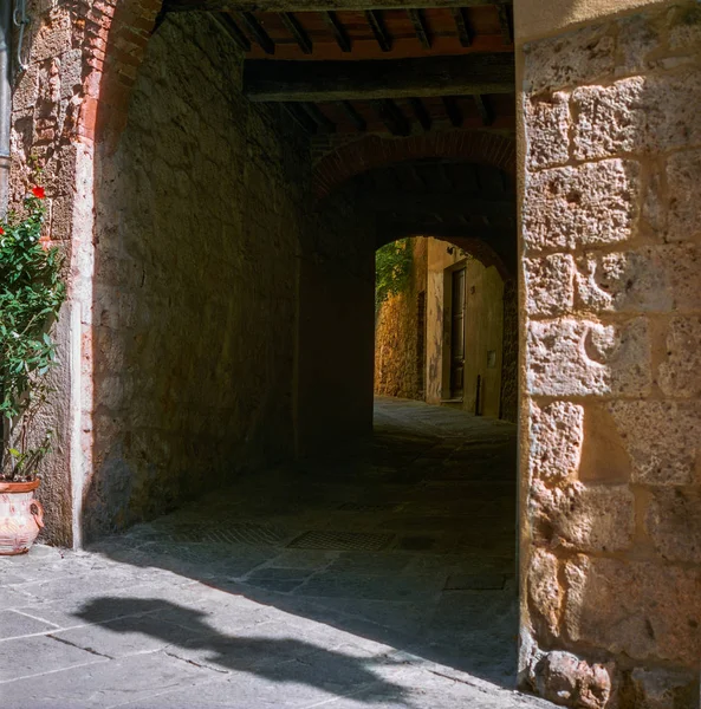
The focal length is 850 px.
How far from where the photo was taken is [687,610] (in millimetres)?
2299

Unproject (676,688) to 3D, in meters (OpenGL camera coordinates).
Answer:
(0.88, -0.91, -2.29)

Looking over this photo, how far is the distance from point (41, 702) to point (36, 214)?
2.66 meters

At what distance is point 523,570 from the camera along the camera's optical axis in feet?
8.34

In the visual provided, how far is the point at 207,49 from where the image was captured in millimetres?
5684

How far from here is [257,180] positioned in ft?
21.9

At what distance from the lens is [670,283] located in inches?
93.0

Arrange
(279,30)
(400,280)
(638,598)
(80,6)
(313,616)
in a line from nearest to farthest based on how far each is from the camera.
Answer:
(638,598)
(313,616)
(80,6)
(279,30)
(400,280)

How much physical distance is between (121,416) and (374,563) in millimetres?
1570

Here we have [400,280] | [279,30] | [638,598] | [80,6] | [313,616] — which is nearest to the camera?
[638,598]

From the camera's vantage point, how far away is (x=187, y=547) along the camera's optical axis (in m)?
4.28

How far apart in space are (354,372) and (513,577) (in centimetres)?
596

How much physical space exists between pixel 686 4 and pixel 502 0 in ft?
8.43

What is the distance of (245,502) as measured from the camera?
5.52 m

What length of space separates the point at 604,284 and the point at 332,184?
6028mm

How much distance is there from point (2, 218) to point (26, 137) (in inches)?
17.4

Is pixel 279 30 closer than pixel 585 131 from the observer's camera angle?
No

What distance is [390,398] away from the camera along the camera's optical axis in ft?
64.9

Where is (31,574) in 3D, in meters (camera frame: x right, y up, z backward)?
(-1.40, -0.97, -3.72)

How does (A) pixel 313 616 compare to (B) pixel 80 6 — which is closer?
(A) pixel 313 616

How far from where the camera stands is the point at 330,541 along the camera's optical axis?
4.54 m

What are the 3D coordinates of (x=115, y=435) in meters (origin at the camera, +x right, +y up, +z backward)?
(-1.24, -0.43, -4.47)
